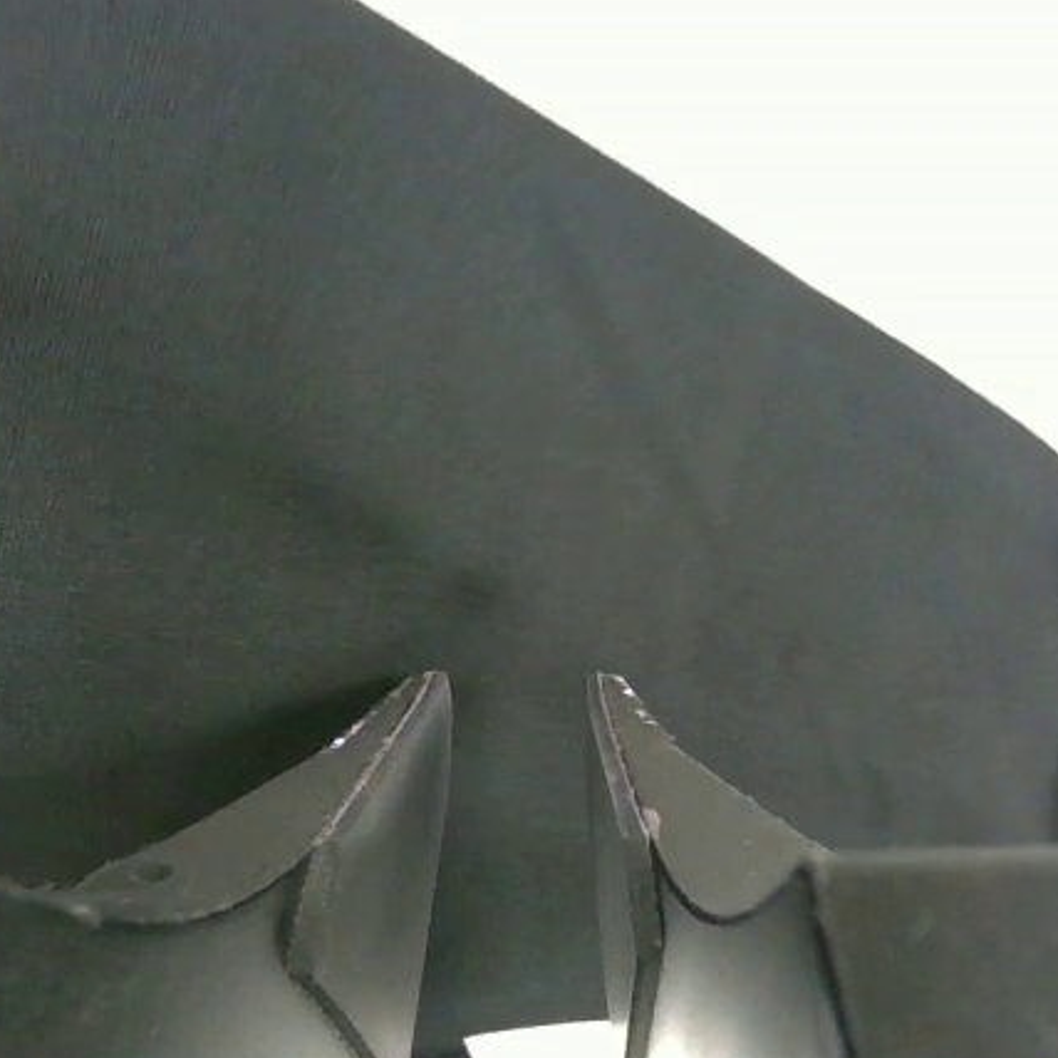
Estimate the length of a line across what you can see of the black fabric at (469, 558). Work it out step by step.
Real size ≈ 16.5 cm
Endpoints: (469, 75), (469, 1031)
Size in the image = 1031 - 75 = 956 px
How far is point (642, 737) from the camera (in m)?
0.112
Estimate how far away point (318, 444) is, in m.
0.144
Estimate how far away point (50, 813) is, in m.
0.125
